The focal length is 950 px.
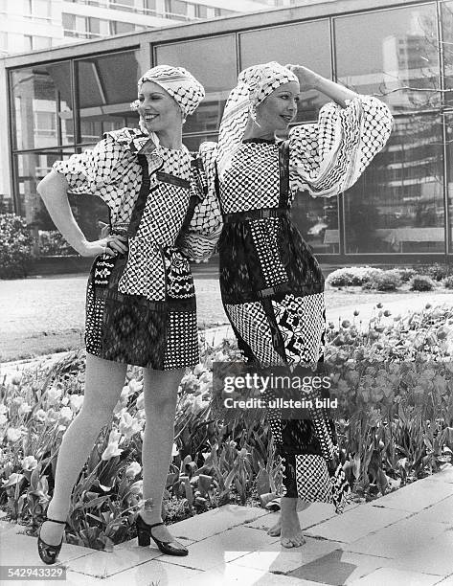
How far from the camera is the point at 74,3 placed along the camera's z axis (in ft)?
21.0

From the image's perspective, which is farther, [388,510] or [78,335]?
[78,335]

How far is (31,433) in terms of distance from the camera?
4145 millimetres

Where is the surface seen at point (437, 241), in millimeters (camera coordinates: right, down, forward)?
(1967, -478, 8883)

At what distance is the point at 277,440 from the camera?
11.5ft

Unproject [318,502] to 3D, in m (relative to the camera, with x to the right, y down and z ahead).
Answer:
(0.37, 0.83, 3.78)

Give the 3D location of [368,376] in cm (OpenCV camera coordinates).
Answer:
(70, 41, 470)

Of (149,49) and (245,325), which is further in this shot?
(149,49)

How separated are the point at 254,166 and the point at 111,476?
4.58 feet

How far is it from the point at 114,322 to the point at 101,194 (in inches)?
17.2

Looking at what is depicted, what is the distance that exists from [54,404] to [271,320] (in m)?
1.61

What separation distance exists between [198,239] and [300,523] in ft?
3.81

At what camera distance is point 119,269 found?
3.21 m

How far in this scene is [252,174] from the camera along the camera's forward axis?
333 cm

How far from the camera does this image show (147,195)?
321 cm

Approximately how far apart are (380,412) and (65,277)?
172 inches

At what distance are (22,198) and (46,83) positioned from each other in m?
1.26

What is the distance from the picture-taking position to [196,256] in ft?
11.2

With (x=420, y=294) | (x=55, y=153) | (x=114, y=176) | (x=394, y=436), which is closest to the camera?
(x=114, y=176)

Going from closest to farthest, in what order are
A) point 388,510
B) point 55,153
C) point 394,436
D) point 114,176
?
1. point 114,176
2. point 388,510
3. point 394,436
4. point 55,153

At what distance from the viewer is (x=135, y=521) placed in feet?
11.8

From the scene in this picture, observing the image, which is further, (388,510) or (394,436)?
(394,436)

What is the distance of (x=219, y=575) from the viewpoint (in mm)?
3119
